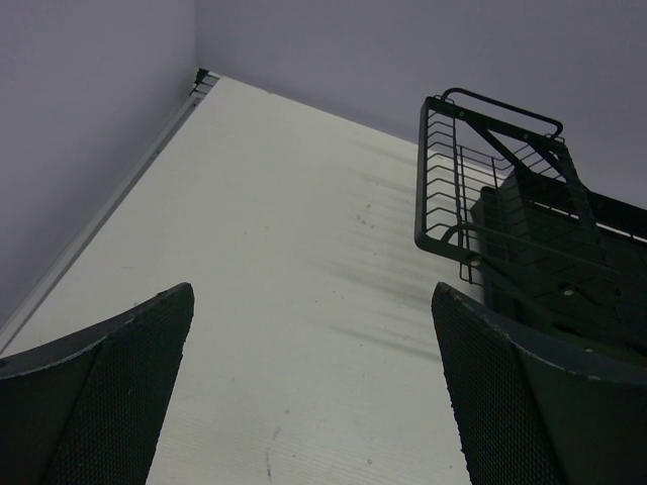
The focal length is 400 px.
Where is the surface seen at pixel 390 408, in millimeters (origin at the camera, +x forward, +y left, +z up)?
(416, -64, -173)

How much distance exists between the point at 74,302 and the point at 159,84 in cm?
36.5

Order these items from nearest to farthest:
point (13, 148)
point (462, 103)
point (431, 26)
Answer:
point (13, 148)
point (462, 103)
point (431, 26)

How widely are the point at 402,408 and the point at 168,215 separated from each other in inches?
14.27

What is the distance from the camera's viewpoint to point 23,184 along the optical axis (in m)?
0.383

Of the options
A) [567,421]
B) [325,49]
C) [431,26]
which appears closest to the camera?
[567,421]

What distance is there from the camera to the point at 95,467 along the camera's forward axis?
8.7 cm

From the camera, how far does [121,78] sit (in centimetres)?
49.6

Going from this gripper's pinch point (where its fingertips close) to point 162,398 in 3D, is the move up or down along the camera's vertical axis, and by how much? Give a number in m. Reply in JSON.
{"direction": "down", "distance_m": 0.023}

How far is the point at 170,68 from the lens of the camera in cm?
61.9

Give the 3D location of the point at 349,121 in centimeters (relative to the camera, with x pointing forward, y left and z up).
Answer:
(72.8, -3.6, 22.9)

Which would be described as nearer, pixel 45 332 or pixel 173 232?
pixel 45 332

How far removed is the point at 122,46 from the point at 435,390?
55.4cm

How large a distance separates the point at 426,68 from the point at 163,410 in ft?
2.192

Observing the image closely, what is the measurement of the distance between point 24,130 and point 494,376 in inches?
17.53

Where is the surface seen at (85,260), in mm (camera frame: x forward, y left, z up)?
(435, 273, -16)

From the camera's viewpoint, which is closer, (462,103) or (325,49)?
(462,103)

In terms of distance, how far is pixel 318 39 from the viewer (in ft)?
2.126

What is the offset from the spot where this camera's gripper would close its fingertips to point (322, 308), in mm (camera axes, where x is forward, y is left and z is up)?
(323, 0, -51)

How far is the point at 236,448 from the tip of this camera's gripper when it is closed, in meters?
0.275

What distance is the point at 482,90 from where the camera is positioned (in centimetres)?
66.3

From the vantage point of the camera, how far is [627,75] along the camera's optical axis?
2.000ft

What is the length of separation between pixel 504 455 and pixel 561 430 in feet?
0.089

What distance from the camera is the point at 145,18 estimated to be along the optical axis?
506mm

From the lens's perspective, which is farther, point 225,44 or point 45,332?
point 225,44

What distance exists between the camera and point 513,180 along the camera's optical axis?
0.569 m

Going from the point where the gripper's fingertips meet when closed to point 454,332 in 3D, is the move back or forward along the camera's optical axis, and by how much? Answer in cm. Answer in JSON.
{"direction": "back", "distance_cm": 2.3}
